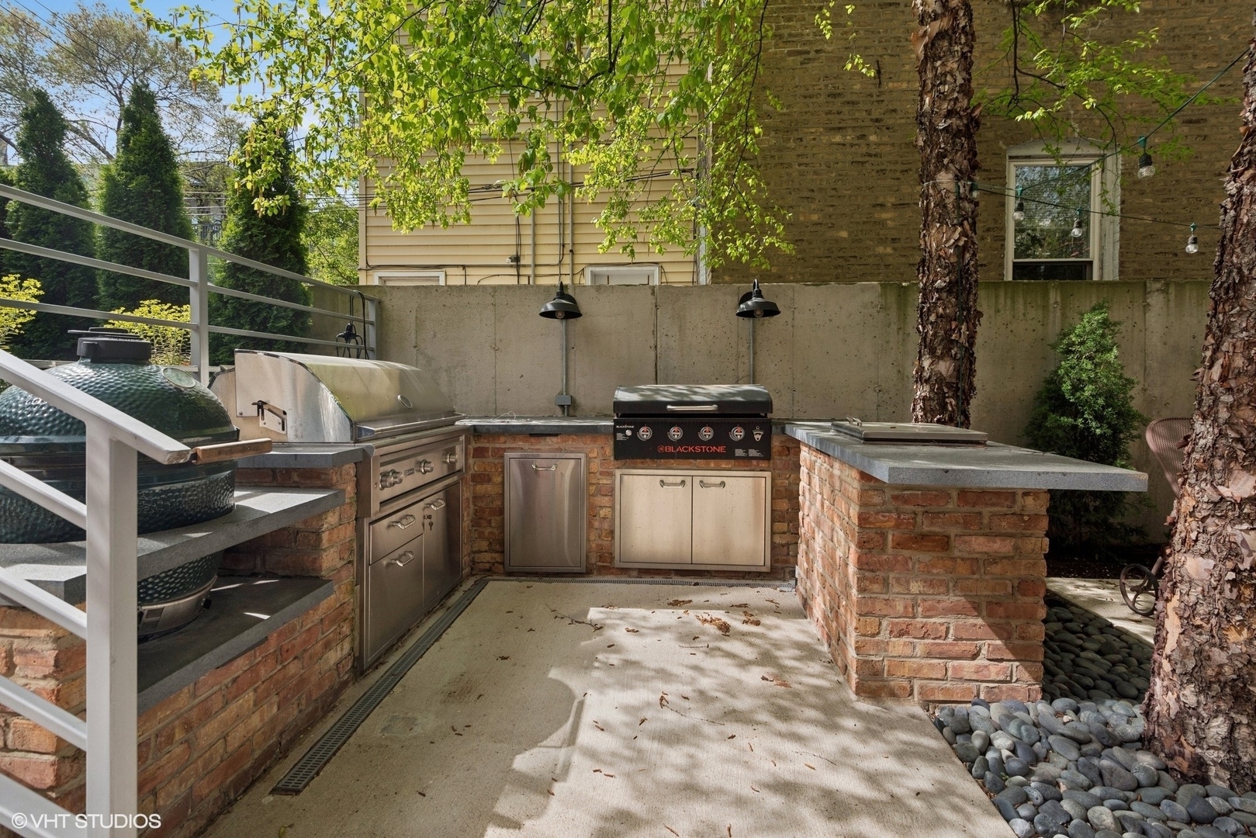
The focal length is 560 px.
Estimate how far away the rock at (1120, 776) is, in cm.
144.8
